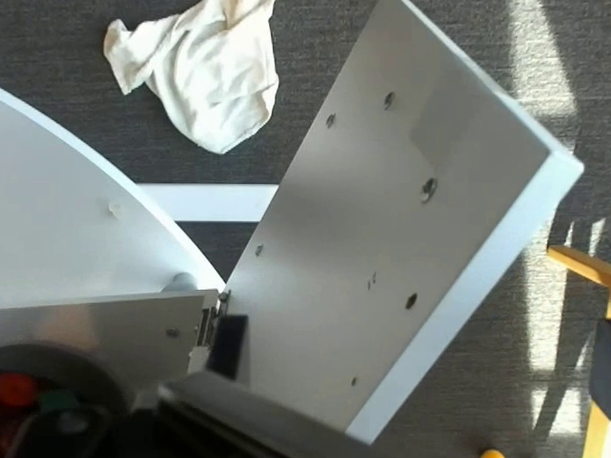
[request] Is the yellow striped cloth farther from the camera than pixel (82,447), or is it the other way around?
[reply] Not visible
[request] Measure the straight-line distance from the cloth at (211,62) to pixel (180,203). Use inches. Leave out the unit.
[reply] 13.3
